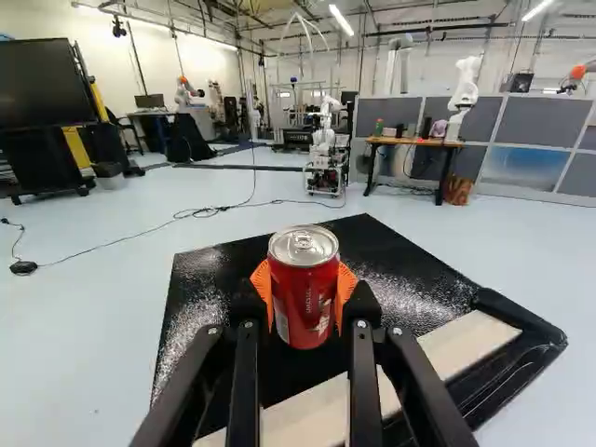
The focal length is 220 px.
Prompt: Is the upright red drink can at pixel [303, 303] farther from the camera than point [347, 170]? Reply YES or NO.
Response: NO

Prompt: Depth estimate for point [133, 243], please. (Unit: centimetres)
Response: The camera is 198.0 cm from point [133, 243].

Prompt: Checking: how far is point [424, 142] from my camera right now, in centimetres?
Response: Roughly 265.0 cm.

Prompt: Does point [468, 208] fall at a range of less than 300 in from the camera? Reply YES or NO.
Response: YES

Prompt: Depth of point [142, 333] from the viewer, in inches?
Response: It's about 46.4 in away.

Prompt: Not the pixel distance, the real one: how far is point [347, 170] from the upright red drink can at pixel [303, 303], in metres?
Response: About 3.310 m.

